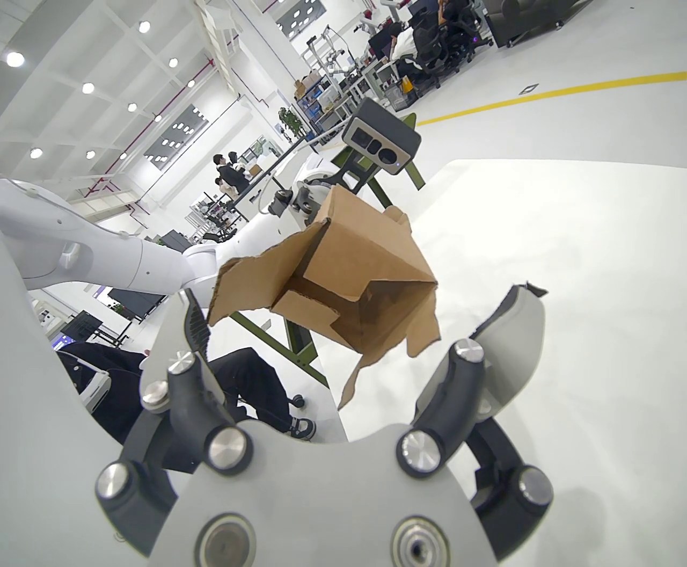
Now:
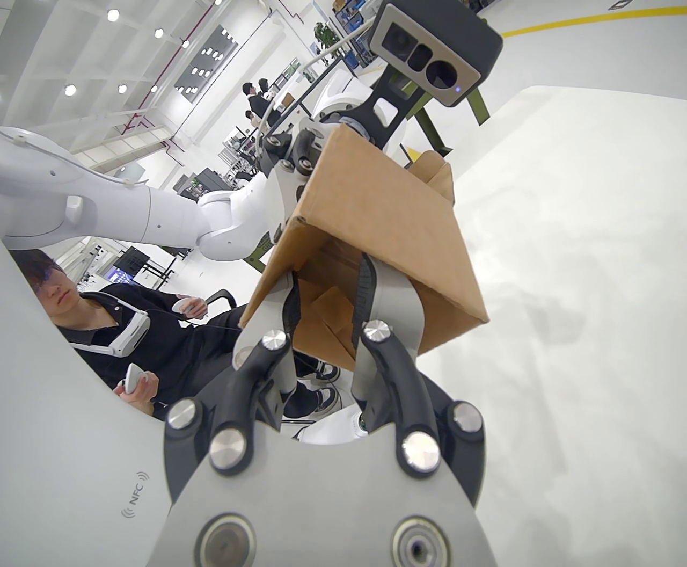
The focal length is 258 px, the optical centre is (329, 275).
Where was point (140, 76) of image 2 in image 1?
[110, 144]
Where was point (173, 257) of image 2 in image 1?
[128, 322]
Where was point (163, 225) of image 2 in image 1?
[151, 272]
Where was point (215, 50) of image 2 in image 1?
[186, 125]
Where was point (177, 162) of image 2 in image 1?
[141, 224]
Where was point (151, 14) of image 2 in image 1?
[126, 90]
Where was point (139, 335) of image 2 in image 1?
[99, 397]
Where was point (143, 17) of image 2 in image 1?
[117, 92]
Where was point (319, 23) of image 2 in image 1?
[282, 108]
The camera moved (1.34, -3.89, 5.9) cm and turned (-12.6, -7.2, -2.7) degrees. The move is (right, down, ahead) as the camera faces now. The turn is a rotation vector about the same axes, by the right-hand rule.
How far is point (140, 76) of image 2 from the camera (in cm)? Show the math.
Match in image 1: (110, 144)
Lens distortion: too large to triangulate
Depth by eye ~ 494.0 cm
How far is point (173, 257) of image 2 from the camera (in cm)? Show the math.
Match in image 1: (128, 322)
Lens distortion: small
Without the rotation = (128, 322) rotated by (12.6, 7.2, 2.7) degrees = (177, 255)
Disparity in x = 177 - 173 = 4 px, too small to triangulate
Depth by eye ~ 513.5 cm
